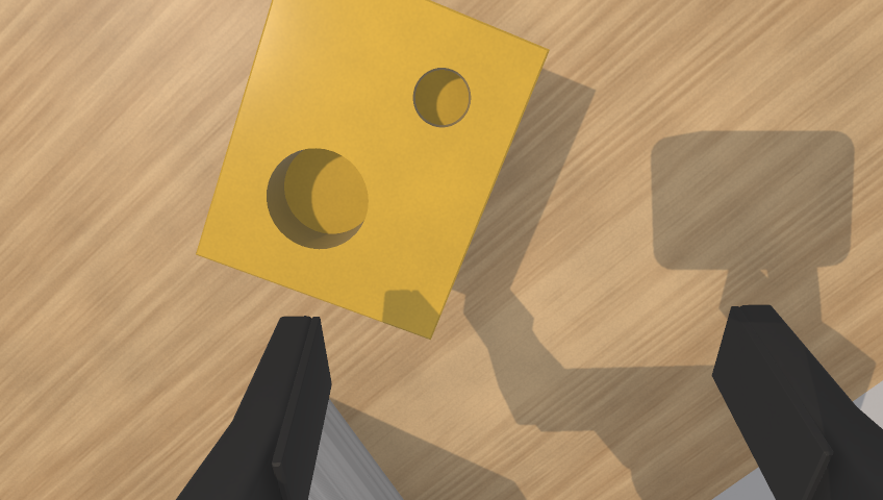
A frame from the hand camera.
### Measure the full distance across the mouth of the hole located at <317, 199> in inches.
1.0 in

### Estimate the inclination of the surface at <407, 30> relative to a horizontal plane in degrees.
0°

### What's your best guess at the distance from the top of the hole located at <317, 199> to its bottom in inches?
0.7 in

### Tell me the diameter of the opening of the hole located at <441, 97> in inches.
0.5 in

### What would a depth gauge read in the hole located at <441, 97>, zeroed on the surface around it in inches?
0.5 in

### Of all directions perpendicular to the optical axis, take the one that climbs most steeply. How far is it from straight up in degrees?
76°

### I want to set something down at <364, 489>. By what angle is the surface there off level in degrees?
90°

